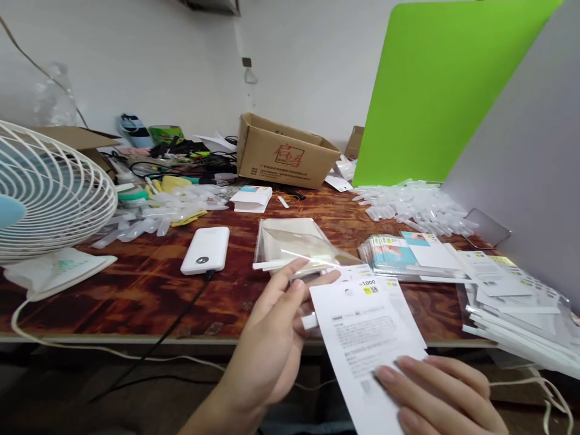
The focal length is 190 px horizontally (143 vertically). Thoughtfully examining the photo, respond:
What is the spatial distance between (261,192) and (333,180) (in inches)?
12.34

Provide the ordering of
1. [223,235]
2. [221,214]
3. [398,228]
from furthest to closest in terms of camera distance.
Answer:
1. [221,214]
2. [398,228]
3. [223,235]

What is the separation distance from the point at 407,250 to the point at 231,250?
0.387 meters

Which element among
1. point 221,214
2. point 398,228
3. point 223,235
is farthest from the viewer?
point 221,214

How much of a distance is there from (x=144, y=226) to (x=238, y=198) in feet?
0.772

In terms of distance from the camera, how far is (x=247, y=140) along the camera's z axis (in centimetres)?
56.3

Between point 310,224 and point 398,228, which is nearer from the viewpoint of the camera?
point 310,224

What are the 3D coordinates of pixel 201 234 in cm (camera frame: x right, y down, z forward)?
(-19.2, 5.2, 45.4)

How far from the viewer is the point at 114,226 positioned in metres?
0.526

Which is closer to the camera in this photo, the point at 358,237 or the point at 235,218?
the point at 358,237

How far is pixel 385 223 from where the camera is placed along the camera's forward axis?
534mm

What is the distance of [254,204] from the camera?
0.594 meters

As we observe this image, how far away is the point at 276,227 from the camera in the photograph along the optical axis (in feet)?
1.457

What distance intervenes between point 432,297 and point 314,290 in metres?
0.282

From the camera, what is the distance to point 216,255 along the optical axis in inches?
15.51

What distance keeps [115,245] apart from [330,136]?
1865 millimetres

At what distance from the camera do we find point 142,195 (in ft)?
1.905

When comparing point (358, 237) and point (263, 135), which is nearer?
point (358, 237)

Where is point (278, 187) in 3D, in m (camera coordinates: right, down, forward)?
(-0.040, -0.153, 0.739)

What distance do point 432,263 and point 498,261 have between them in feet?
0.772

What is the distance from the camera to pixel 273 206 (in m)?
0.631

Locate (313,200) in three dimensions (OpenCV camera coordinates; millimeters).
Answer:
(83, -78, 659)

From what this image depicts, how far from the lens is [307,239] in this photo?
301mm
